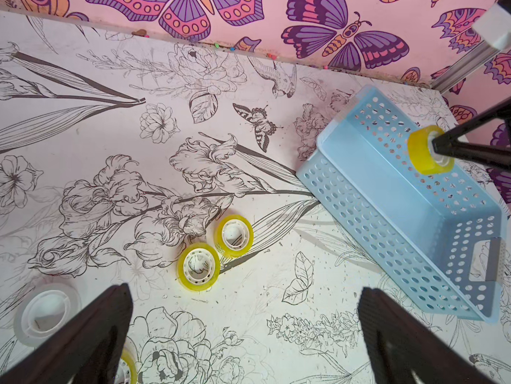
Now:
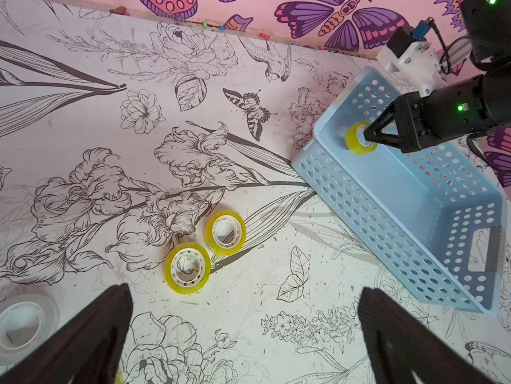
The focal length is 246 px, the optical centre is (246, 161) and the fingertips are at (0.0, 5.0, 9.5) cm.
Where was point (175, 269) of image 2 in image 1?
[187, 267]
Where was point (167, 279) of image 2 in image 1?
[179, 276]
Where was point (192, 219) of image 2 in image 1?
[203, 223]
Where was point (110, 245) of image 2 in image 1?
[128, 243]
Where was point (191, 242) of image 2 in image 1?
[202, 243]
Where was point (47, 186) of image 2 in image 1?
[74, 187]
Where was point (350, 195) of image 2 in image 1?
[352, 203]
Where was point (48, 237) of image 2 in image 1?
[73, 234]
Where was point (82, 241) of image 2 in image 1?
[103, 238]
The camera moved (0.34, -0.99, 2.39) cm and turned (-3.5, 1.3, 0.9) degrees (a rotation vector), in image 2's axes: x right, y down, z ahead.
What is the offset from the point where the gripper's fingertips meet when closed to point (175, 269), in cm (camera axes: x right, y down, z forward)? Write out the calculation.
Match in image 1: (187, 267)
Lens distortion: small
With the camera's turn undone = (187, 267) rotated by (3.5, -1.3, -0.9) degrees = (184, 251)
Shift in y = 251 − 269 = -18 px
Pixels from centre = 251 − 161 = 90 px
Depth = (focal length × move down − pixels from centre × move ahead) / shift = (246 × (-0.99) − 90 × 2.39) / (-18) = (-243.54 − 215.1) / (-18) = -458.64 / (-18) = 25.5 cm
Right of the camera ≈ -7.4 cm
Down from the camera ≈ 10.5 cm
From the fingertips = (right, down, depth) − fingertips = (-7.4, 10.5, 25.5) − (0.0, 5.0, 9.5) = (-7.4, 5.5, 16.0) cm
Would the fingertips close on that exact spot? no
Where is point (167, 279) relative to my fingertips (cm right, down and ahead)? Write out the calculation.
Match in image 1: (179, 276)
Lens distortion: small
With the camera's turn undone = (179, 276) rotated by (3.5, -1.3, -0.9) degrees = (176, 260)
Shift in y = 260 − 279 = -19 px
Pixels from centre = 260 − 161 = 99 px
Depth = (focal length × move down − pixels from centre × move ahead) / shift = (246 × (-0.99) − 99 × 2.39) / (-19) = (-243.54 − 236.61) / (-19) = -480.15 / (-19) = 25.3 cm
Right of the camera ≈ -8.2 cm
Down from the camera ≈ 11.3 cm
From the fingertips = (right, down, depth) − fingertips = (-8.2, 11.3, 25.3) − (0.0, 5.0, 9.5) = (-8.2, 6.3, 15.8) cm
Would the fingertips close on that exact spot? no
